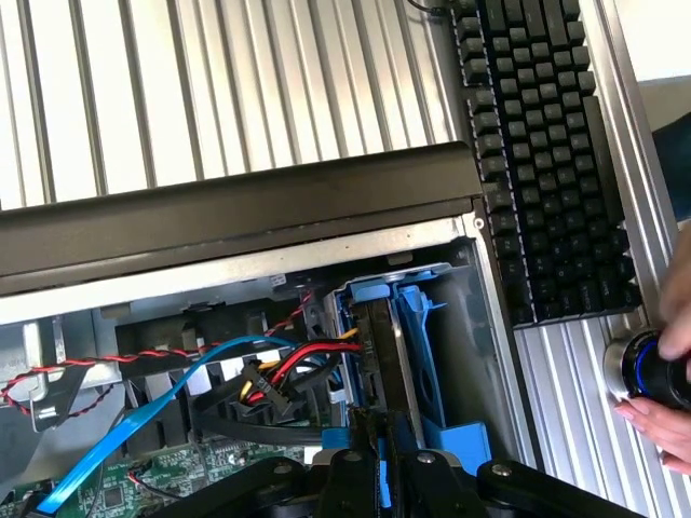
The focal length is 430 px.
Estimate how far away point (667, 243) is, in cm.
39.5
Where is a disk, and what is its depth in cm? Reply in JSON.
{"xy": [379, 344], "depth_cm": 19.9}
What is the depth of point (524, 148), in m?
0.35
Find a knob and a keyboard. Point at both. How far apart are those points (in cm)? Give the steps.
Knob: pixel (637, 367), depth ≈ 34.7 cm
Keyboard: pixel (544, 152), depth ≈ 35.4 cm
Gap in the image plane ≈ 19.4 cm
Depth gap = 35.4 - 34.7 = 0.7 cm
Straight-line distance = √(gap in the image plane² + depth gap²) = √(19.4² + 0.7²) = 19.4 cm
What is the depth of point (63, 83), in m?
0.35
